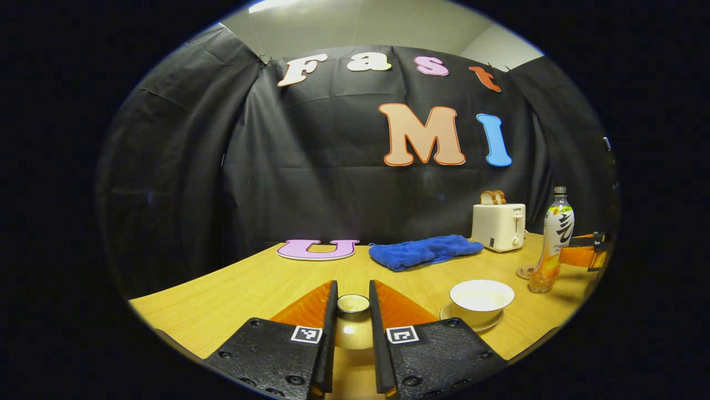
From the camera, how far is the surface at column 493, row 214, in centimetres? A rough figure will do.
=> 47 cm
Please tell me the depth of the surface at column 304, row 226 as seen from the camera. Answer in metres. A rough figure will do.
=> 0.79 m
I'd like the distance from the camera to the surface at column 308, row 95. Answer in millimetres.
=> 764 mm
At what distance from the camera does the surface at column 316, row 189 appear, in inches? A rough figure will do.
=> 31 in
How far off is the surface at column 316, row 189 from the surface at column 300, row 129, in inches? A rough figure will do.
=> 14 in
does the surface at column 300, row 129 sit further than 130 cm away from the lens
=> nope
